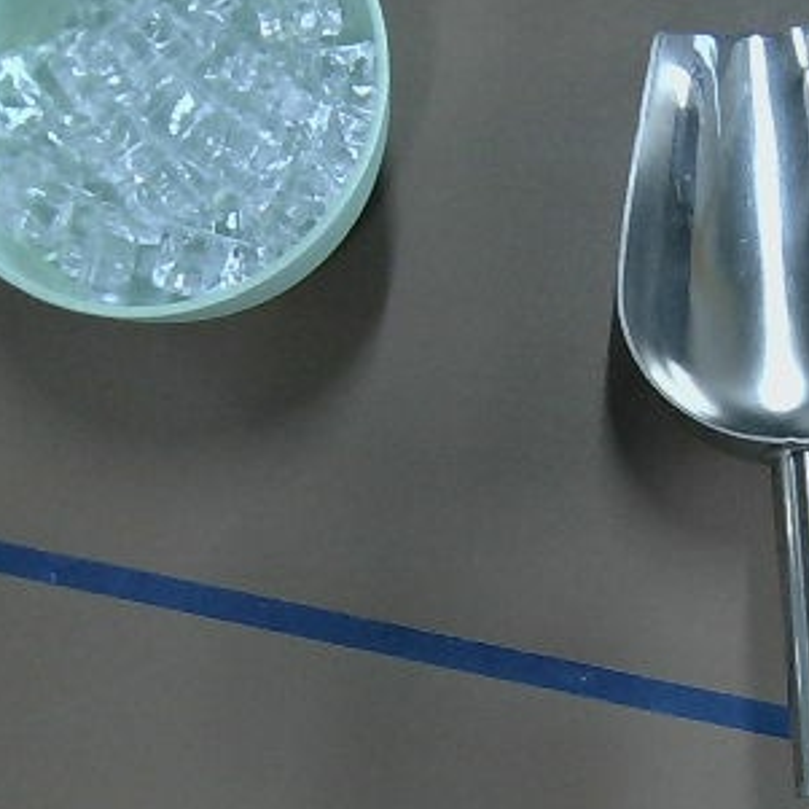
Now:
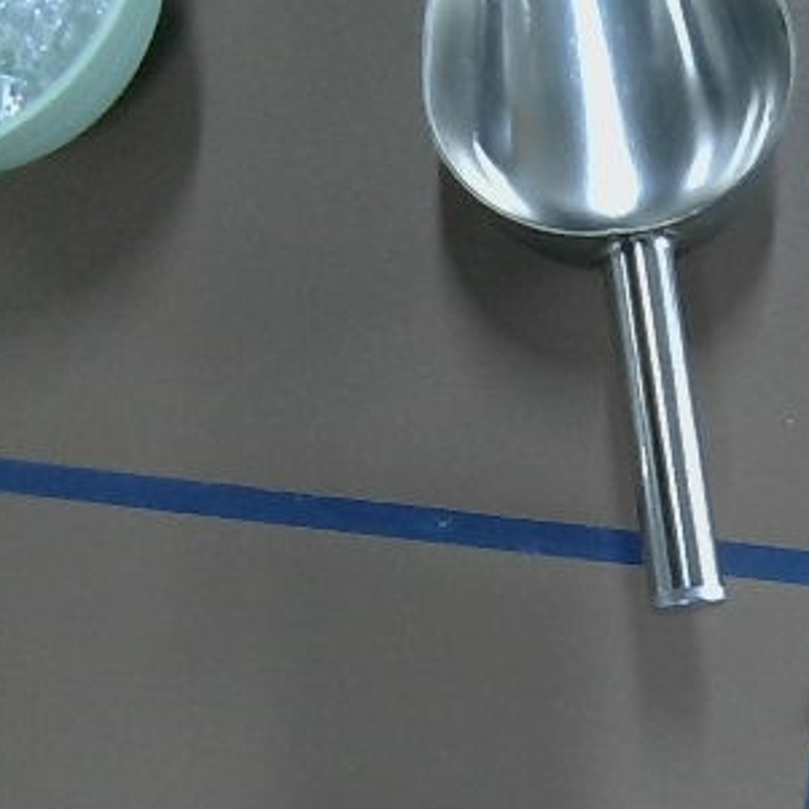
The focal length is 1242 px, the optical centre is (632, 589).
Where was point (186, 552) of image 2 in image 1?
[337, 682]
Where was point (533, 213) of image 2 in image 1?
[710, 411]
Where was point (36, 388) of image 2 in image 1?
[209, 514]
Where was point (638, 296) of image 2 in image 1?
[804, 501]
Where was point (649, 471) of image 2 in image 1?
[802, 665]
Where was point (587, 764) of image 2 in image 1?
out of view
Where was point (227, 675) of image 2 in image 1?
[364, 803]
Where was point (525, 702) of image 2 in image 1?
out of view
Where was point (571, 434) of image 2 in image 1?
[711, 604]
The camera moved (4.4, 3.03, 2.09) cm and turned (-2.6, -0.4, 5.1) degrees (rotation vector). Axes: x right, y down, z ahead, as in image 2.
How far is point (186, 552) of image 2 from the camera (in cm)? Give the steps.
Match in image 1: (337, 682)
Lens distortion: small
Without the rotation = (337, 682) rotated by (2.6, 0.4, -5.1) degrees = (354, 651)
Shift in x = 354 − 186 = 168 px
Pixels from centre = 354 − 632 = -278 px
Depth = (focal length × move right − pixels from centre × move ahead) ÷ shift = (1242 × 4.4 − (-278) × 2.09) ÷ 168 = (5464.8 − (-581.02)) ÷ 168 = 6045.82 ÷ 168 = 36.0 cm
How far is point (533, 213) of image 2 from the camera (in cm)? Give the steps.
Match in image 1: (710, 411)
Lens distortion: small
Without the rotation = (710, 411) rotated by (2.6, 0.4, -5.1) degrees = (701, 346)
Shift in x = 701 − 533 = 168 px
Pixels from centre = 701 − 632 = 69 px
Depth = (focal length × move right − pixels from centre × move ahead) ÷ shift = (1242 × 4.4 − 69 × 2.09) ÷ 168 = (5464.8 − 144.21) ÷ 168 = 5320.59 ÷ 168 = 31.7 cm
